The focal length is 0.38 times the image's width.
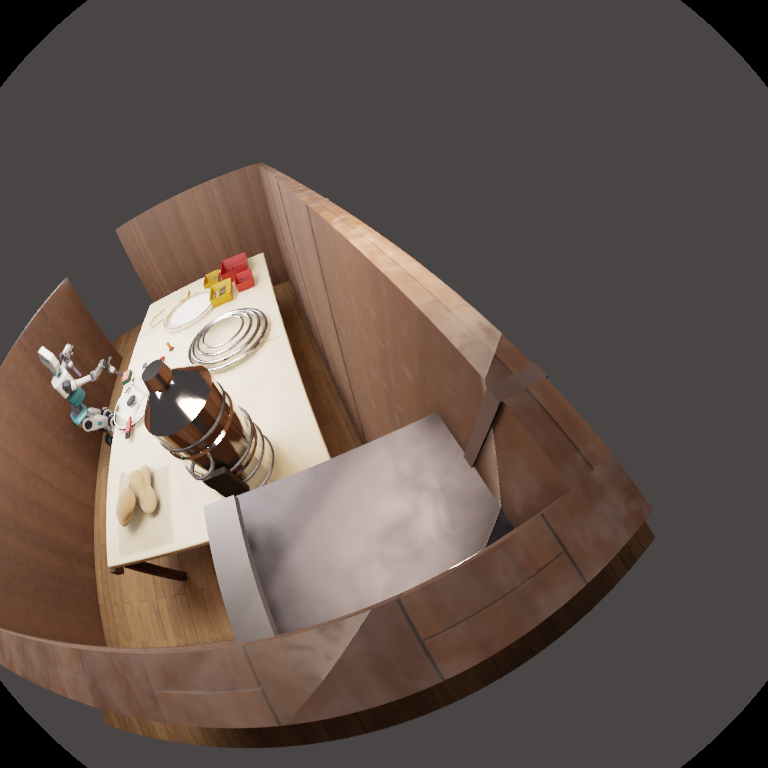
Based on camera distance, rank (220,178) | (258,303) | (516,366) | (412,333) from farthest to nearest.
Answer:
(220,178) > (258,303) > (412,333) > (516,366)

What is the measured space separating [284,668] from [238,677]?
41 millimetres

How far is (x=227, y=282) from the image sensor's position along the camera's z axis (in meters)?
2.605

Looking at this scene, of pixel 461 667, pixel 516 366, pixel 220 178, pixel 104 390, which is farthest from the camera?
pixel 104 390

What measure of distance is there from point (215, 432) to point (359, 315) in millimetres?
719

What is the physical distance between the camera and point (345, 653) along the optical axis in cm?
13.2

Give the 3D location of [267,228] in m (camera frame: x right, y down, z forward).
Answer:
(-1.579, -2.108, 3.363)

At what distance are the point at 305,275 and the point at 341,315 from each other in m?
0.776

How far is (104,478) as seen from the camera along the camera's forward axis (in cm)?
211.4

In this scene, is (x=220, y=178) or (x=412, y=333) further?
(x=220, y=178)

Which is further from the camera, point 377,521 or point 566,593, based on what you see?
point 377,521

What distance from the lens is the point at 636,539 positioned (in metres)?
1.460

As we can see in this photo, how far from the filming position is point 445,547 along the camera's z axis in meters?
0.302

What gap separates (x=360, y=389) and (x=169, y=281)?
12.588 feet

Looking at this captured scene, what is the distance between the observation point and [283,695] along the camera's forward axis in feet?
0.353

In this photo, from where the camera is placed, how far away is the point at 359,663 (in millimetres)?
127

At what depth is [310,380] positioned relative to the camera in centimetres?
276.4

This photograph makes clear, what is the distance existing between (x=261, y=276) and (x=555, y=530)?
313.3 centimetres

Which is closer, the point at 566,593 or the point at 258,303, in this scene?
the point at 566,593

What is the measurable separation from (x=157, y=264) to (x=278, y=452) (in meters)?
3.508

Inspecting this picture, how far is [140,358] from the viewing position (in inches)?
82.78

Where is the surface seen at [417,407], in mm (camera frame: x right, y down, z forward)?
(58, 41, 505)

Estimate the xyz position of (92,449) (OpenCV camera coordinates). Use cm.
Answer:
(-351.2, 78.9, 220.3)
